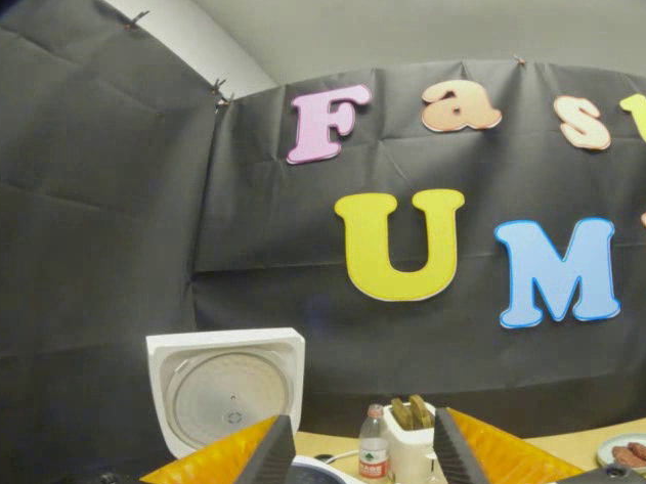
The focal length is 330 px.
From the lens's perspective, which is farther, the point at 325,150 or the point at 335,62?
the point at 335,62

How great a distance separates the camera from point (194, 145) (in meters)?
1.236

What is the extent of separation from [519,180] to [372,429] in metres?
0.865

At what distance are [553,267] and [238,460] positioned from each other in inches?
36.24

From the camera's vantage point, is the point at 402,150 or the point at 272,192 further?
the point at 272,192

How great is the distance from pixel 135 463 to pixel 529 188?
1.509 metres

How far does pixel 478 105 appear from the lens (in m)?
0.951

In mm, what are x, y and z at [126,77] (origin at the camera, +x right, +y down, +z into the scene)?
(-689, -655, 833)

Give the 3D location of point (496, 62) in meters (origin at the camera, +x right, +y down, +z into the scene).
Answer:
(0.637, -0.831, 0.974)

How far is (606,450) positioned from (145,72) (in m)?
1.949

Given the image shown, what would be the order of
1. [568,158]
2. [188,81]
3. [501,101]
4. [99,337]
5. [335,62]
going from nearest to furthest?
1. [99,337]
2. [568,158]
3. [501,101]
4. [188,81]
5. [335,62]

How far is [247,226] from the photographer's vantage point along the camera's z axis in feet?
3.690

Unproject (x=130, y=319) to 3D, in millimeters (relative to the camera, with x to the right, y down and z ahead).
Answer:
(-584, 242, 832)

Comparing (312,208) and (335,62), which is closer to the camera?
(312,208)

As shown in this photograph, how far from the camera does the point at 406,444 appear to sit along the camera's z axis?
51.3 centimetres

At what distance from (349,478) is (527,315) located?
0.649 m

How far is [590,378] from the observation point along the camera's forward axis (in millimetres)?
614

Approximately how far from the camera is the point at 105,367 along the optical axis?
696 mm

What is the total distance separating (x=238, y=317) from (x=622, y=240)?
1.256 metres

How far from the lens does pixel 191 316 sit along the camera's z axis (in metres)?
1.095

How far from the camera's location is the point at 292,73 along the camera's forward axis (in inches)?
116.92

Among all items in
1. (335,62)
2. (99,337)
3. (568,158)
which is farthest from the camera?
(335,62)

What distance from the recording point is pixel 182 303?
106.9 cm
